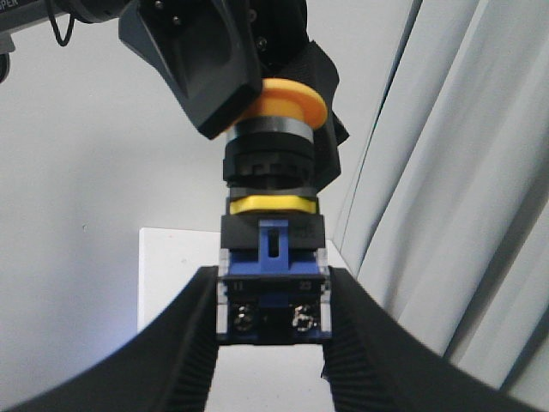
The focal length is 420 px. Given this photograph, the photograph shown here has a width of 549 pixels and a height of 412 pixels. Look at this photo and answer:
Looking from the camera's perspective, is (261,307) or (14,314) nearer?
(261,307)

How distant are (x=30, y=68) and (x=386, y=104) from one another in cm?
69.7

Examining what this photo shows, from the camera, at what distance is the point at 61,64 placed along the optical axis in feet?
2.530

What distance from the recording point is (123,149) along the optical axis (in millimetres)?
872

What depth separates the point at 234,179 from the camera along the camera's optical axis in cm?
12.3

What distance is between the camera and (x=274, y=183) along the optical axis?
11.9cm

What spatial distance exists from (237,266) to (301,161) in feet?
0.120

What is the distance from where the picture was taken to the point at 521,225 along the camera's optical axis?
0.608m

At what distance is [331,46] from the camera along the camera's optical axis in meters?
0.861

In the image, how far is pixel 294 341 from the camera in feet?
0.306

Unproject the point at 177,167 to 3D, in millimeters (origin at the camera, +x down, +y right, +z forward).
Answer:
(-61, -205, 916)

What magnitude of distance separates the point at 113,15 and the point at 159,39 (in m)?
0.193

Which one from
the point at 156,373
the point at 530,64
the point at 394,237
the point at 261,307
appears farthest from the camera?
the point at 394,237

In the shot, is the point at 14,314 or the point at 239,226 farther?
the point at 14,314

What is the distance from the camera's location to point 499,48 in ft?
2.208

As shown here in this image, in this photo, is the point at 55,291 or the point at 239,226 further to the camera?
the point at 55,291

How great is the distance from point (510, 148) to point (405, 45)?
1.179ft

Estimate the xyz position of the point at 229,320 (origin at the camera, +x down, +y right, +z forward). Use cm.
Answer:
(2.5, -0.8, 8.4)

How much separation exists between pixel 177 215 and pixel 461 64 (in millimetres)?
650

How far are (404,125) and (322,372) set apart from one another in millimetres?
846

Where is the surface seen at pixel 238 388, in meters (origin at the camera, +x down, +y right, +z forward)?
(0.028, -0.005, 0.061)

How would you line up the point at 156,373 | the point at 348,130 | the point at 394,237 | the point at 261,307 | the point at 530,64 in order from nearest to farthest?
the point at 156,373 → the point at 261,307 → the point at 530,64 → the point at 394,237 → the point at 348,130

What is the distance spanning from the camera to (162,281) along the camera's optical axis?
0.837 metres
